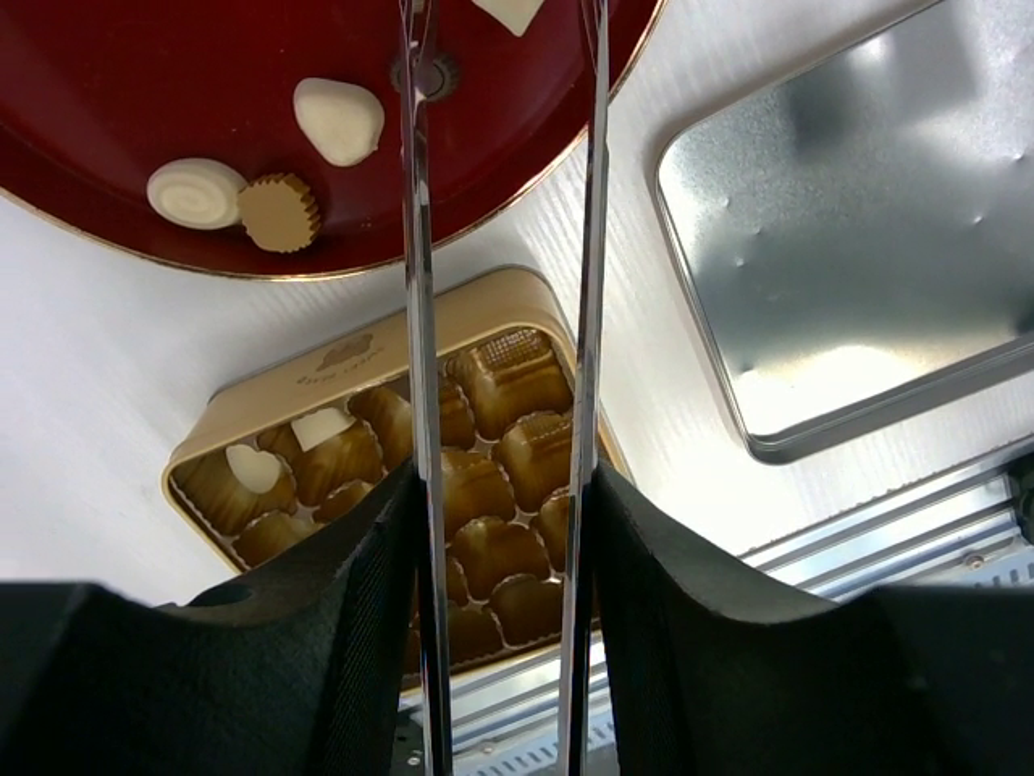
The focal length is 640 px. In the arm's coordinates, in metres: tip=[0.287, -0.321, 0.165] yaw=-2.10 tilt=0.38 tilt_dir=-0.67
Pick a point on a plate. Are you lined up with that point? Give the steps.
Plate: at (117, 88)
Going straight down, the gripper lands at: (491, 297)
Error right in the image ~ -0.138 m
Error up in the image ~ 0.073 m
Image right, in the arm's axes = (cos(yaw), sin(yaw)) = (cos(-2.10), sin(-2.10)) = (-0.505, -0.863)
Image up, in the arm's axes = (-sin(yaw), cos(yaw)) = (0.863, -0.505)
Move = error right * image right + error up * image up = -0.138 * (-0.505, -0.863) + 0.073 * (0.863, -0.505) = (0.133, 0.082) m
Target = tip + move = (0.287, -0.321) + (0.133, 0.082) = (0.420, -0.239) m
Distance to move = sqrt(0.133**2 + 0.082**2) = 0.156 m
Lined up (within 0.02 m)? 0.156 >= 0.02, so no
